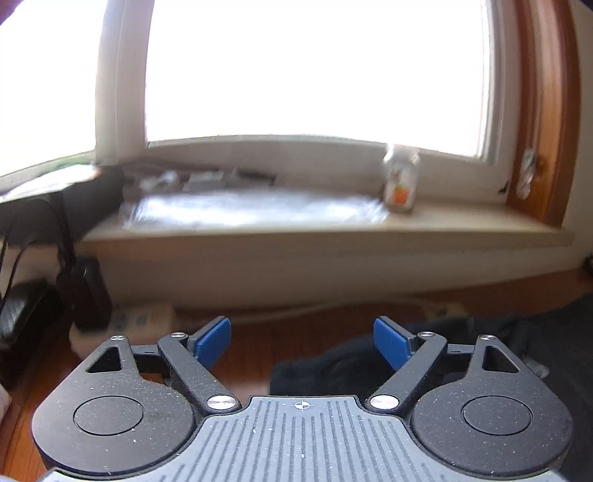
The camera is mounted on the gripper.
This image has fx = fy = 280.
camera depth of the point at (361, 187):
37.7 centimetres.
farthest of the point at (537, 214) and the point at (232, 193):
The point at (537, 214).
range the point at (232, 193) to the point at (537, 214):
51.3 centimetres.
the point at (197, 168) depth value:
31.1 centimetres.
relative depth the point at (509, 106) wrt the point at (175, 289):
9.7 centimetres.
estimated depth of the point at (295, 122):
34.9 centimetres.
